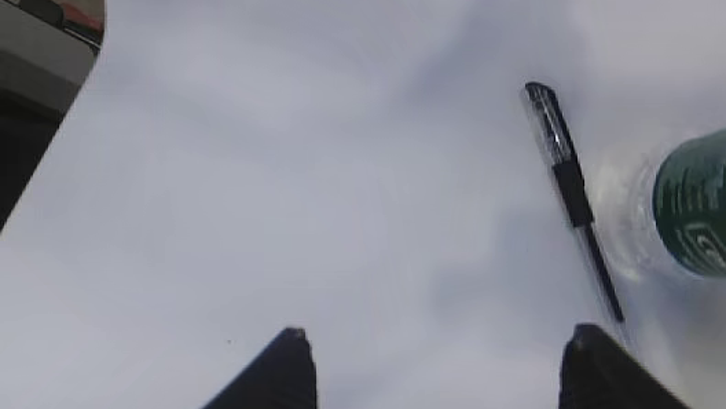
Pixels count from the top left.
* **the pen at 571,196 left-right relation to gripper:** Right
* **fingertip plane to the pen at 571,196:** 18 cm
